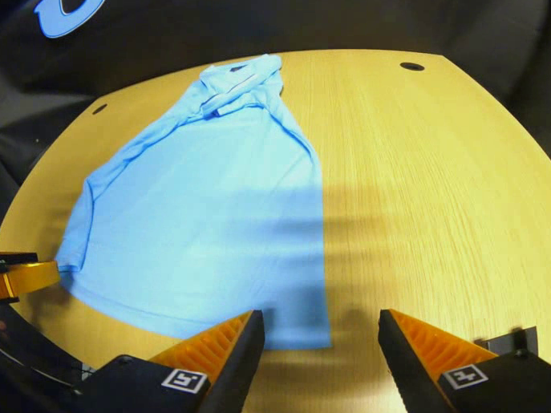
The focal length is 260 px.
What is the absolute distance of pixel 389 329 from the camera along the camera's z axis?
112 mm

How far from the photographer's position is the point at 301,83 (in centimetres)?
41.2

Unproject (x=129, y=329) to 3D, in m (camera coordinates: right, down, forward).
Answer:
(-0.139, 0.125, 0.181)

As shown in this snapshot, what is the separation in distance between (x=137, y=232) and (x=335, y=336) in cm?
22.4

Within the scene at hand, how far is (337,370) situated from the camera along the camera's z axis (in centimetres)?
14.0

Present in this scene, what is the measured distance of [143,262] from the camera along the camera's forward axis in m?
0.22

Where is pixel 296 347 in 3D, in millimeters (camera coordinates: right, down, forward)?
(11, 114, 157)

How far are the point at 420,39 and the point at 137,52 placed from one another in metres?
0.75

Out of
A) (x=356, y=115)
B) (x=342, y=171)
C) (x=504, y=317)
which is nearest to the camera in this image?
(x=504, y=317)

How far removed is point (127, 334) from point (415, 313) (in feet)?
0.80

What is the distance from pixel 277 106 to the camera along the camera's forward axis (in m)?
0.35

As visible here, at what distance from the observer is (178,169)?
30.3 cm

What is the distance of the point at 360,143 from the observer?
0.28 metres

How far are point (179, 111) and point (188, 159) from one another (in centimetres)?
14.7

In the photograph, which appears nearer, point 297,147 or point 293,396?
point 293,396

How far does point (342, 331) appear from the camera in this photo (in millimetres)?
158

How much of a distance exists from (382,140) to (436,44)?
1.679 ft

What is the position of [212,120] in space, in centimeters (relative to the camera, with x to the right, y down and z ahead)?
(-10.0, -14.6, 36.5)

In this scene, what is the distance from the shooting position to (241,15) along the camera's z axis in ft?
1.41

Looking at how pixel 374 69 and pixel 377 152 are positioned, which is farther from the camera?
pixel 374 69

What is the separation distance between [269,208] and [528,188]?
30.4 centimetres

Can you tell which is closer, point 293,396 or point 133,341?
point 293,396

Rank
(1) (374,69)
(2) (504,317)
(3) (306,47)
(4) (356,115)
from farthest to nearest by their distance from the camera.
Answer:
1. (3) (306,47)
2. (1) (374,69)
3. (4) (356,115)
4. (2) (504,317)
